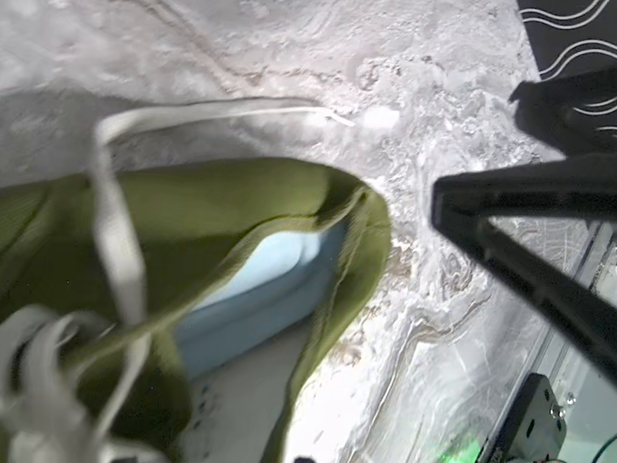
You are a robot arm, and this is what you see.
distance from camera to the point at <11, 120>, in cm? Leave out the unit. 14.7
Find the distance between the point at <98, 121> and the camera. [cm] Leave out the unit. 16.9
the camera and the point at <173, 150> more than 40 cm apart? no
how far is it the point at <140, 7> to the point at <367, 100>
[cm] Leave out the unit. 14.2
